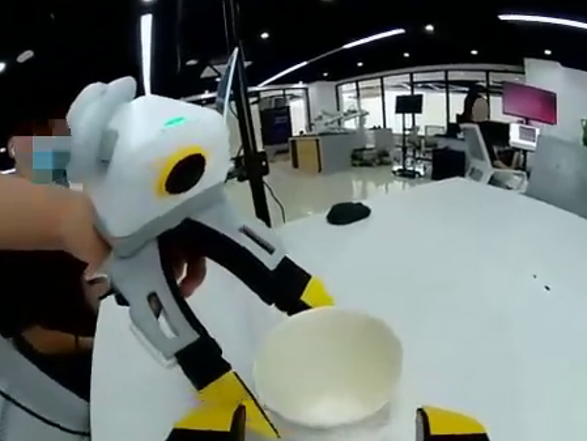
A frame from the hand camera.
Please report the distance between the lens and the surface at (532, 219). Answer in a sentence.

The surface at (532, 219) lies at roughly 0.524 m from the camera.

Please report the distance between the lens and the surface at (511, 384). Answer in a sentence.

The surface at (511, 384) lies at roughly 0.161 m from the camera.

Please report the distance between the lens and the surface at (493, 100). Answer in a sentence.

The surface at (493, 100) lies at roughly 3.836 m from the camera.

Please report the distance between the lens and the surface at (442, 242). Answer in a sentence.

The surface at (442, 242) lies at roughly 0.447 m from the camera.

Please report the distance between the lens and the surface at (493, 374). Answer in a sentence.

The surface at (493, 374) lies at roughly 0.179 m from the camera.

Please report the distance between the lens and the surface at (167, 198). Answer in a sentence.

The surface at (167, 198) lies at roughly 0.120 m from the camera.

